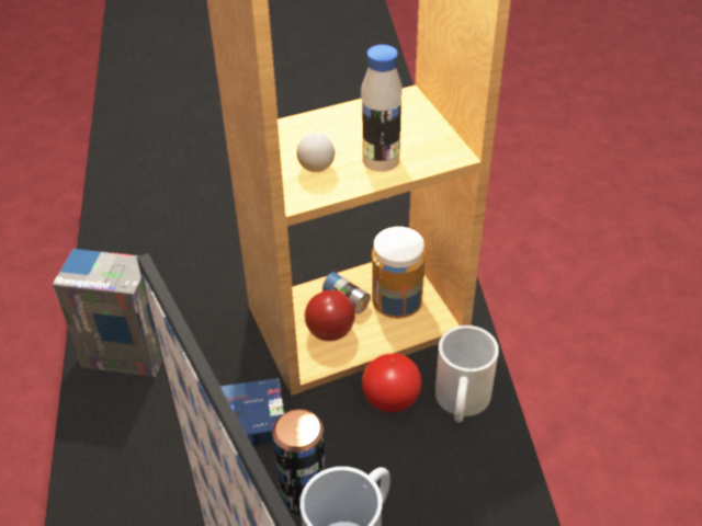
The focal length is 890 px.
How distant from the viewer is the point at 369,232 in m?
1.346

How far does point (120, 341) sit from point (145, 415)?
9.7 centimetres

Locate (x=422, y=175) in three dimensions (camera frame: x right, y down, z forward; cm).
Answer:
(7.8, -9.5, 97.3)

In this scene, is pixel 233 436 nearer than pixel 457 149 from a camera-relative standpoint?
Yes

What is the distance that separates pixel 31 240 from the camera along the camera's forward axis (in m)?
2.603

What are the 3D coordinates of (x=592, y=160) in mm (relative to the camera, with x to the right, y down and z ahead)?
(777, -330, 2839)

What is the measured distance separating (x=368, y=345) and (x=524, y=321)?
1262 millimetres

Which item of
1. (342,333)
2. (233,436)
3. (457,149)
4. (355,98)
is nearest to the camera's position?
(233,436)

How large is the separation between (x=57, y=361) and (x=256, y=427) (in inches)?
53.93

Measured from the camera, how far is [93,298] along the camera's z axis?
3.498ft

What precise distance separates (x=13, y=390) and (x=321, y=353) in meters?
1.331

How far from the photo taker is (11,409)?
217.9 centimetres

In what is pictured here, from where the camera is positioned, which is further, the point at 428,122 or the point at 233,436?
the point at 428,122

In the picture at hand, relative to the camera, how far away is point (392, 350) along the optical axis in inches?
45.85

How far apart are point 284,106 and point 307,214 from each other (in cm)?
68.7

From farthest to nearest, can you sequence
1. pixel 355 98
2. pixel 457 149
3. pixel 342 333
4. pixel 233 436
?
pixel 355 98 → pixel 342 333 → pixel 457 149 → pixel 233 436

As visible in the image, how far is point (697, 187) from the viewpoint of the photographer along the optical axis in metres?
2.737

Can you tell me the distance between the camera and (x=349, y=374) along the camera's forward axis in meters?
1.153

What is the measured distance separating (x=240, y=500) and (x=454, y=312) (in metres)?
0.691

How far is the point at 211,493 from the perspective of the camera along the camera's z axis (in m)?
0.678

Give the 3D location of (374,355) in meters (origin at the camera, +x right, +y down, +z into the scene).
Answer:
(0.031, 0.120, 1.159)

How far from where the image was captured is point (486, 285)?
2450 mm
